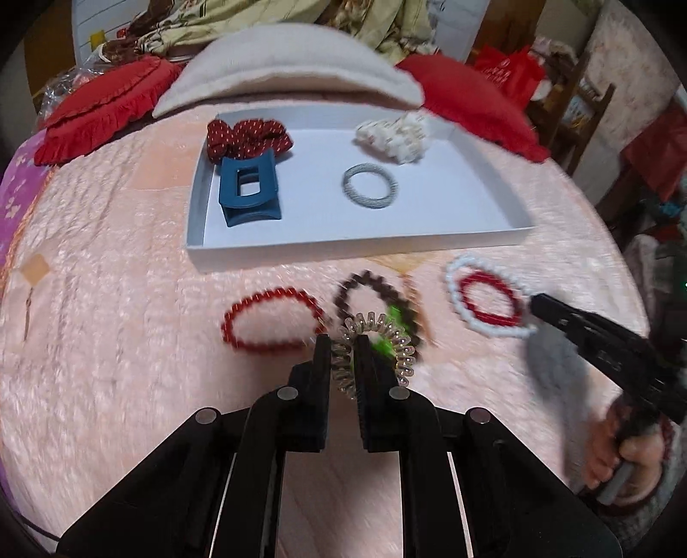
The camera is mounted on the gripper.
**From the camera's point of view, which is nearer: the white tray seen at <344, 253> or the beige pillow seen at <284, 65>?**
white tray

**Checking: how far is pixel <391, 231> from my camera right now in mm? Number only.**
225

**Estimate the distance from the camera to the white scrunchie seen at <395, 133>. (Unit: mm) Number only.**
252

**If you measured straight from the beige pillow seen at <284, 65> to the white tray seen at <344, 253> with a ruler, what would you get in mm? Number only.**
314

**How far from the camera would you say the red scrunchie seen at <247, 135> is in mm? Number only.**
235

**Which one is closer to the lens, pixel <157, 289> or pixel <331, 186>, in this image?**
pixel <157, 289>

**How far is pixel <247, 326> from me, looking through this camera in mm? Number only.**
166

